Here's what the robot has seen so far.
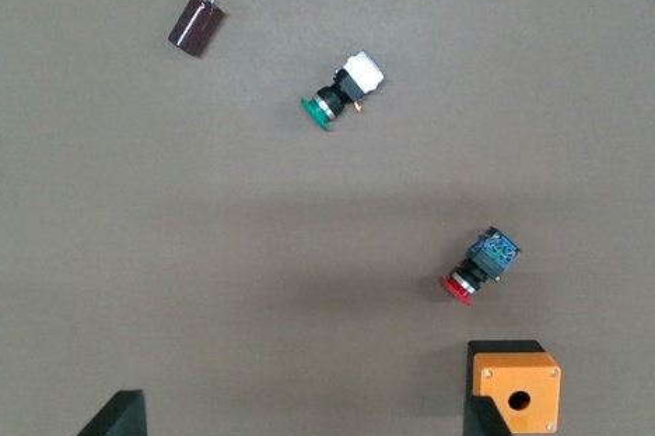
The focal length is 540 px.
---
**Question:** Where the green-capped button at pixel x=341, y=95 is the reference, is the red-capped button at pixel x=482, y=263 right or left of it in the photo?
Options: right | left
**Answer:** right

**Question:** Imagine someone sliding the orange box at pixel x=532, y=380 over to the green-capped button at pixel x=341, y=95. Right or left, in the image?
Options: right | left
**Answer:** left

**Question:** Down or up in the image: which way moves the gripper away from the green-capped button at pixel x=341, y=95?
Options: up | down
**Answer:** down

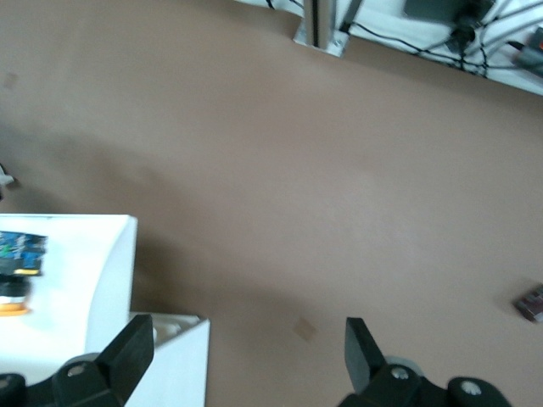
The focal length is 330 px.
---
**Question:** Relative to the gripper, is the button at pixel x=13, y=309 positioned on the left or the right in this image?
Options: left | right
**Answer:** left

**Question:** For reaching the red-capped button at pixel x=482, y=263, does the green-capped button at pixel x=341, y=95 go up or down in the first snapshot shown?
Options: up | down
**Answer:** down

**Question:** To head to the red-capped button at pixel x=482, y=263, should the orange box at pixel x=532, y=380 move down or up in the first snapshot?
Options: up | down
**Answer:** up

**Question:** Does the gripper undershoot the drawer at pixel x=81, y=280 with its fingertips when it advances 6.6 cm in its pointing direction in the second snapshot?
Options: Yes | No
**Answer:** Yes

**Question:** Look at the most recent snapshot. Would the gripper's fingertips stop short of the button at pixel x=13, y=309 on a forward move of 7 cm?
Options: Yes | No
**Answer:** Yes

